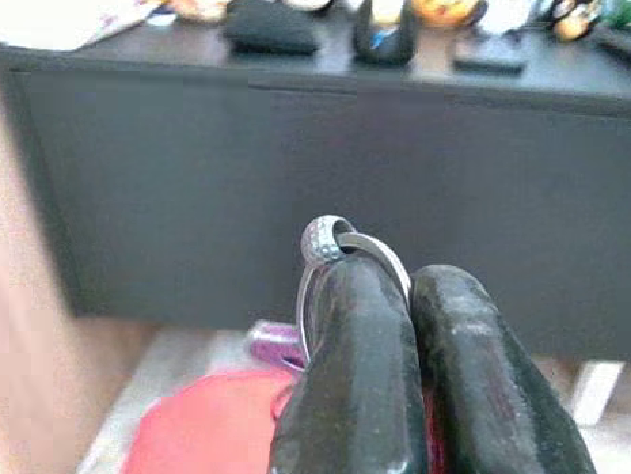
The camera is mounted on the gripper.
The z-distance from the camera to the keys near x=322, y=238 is 100 mm.
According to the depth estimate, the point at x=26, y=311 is 670 mm from the camera.
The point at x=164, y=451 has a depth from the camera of 310 mm.
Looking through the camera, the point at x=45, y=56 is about 577 mm away.
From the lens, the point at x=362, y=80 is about 558 mm away.
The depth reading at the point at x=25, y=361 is 671 mm.
